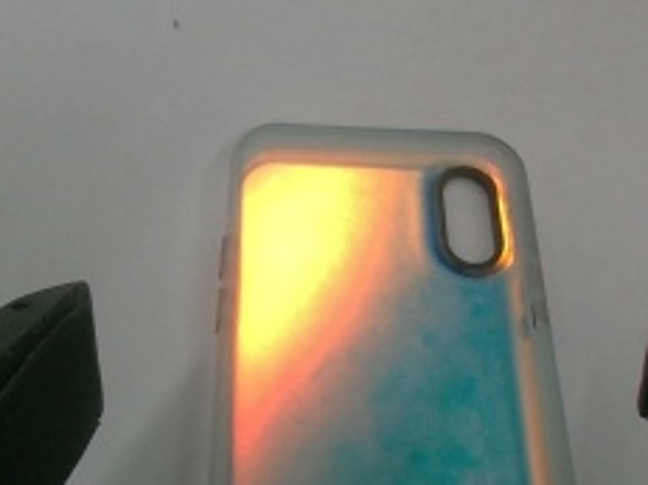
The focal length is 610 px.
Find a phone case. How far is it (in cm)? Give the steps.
Pixel: (385, 396)
Edges: (223, 364), (554, 364)
Span in the image = 554 - 223 = 331 px
Real span ≈ 7.9 cm
Distance from the camera = focal length · real span / span in the image = 610 · 7.9 / 331 = 14.6 cm
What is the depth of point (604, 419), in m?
0.143
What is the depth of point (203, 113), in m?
0.166
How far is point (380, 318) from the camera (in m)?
0.147
